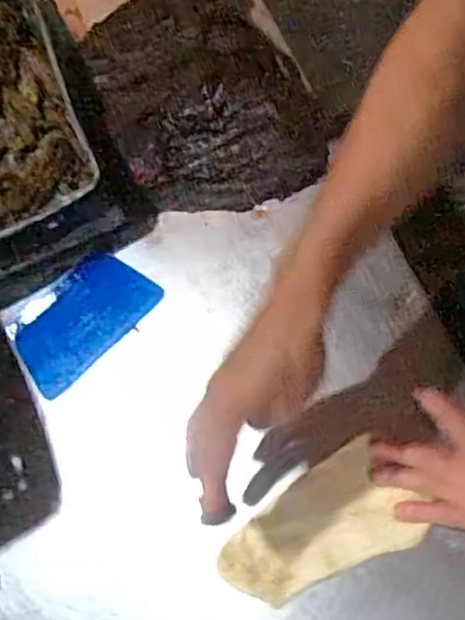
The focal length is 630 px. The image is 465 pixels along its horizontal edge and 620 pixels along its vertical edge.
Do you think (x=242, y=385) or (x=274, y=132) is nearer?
(x=242, y=385)

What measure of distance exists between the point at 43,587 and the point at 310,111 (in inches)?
18.28

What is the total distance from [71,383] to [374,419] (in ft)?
0.86

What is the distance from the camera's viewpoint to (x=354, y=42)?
562 mm

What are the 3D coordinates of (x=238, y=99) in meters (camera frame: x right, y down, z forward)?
(0.011, -0.202, 0.614)

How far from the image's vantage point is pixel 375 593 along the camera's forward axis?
1.481 feet

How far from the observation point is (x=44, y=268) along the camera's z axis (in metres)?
0.63

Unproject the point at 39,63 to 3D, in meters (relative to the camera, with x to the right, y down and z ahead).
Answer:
(-0.185, -0.250, 0.691)

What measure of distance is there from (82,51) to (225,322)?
344 mm

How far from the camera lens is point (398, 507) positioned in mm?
458

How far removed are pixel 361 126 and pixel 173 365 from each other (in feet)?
0.90

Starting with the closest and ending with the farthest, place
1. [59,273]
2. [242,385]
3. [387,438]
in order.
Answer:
[242,385], [387,438], [59,273]

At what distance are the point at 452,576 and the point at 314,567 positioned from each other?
3.99 inches

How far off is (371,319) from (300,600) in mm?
223

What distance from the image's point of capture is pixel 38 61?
0.69m

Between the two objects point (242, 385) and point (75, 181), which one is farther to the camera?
point (75, 181)

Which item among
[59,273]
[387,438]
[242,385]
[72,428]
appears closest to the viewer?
[242,385]

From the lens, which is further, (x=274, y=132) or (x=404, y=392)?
(x=274, y=132)

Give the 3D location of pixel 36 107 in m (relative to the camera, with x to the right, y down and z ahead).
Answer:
(-0.185, -0.202, 0.682)

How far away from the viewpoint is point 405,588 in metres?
0.45

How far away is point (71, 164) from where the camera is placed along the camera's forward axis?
64.9 cm

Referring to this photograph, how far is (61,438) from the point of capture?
565 mm

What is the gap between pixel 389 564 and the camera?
45.3 centimetres
